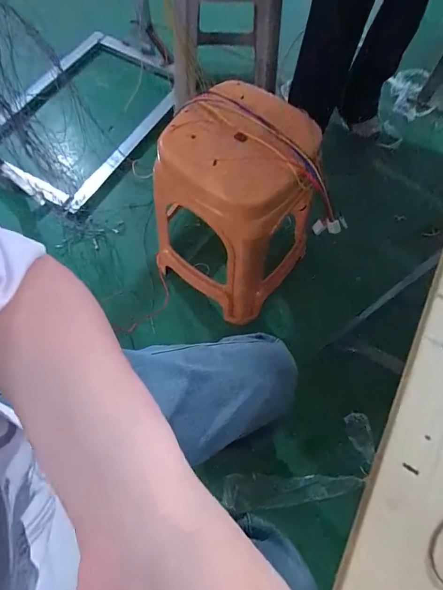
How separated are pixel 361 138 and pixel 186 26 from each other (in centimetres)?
70.2

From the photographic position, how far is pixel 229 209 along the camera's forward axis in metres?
0.663

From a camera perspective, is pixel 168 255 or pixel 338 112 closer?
pixel 168 255

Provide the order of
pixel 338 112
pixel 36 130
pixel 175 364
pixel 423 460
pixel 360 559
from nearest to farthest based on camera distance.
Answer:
pixel 360 559 < pixel 423 460 < pixel 175 364 < pixel 36 130 < pixel 338 112

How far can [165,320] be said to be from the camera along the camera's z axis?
1067mm

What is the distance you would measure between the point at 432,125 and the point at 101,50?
4.056 ft

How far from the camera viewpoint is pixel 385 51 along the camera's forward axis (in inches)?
42.62

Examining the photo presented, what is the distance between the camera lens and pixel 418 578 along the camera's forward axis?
229 millimetres

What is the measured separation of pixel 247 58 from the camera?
1.344m

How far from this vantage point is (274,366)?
1.492 feet

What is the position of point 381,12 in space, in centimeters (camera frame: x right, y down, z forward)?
(45.1, -79.7, 102.1)

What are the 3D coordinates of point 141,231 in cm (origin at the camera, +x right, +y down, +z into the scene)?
(-24.5, -19.6, 111.5)

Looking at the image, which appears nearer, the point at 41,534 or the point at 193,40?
the point at 41,534

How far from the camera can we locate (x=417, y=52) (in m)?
1.322

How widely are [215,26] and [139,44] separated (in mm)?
334

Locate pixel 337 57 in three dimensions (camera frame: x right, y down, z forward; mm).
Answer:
(356, -732, 1113)

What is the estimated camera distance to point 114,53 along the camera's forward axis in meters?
1.285

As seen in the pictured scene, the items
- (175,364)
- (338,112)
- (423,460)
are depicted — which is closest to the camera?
(423,460)

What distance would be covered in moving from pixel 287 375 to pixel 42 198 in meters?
0.950

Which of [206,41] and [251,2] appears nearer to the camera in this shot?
[251,2]

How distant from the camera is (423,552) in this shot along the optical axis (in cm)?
23.4

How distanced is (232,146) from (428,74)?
1163 millimetres

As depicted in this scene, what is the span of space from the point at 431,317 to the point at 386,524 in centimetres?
15.7
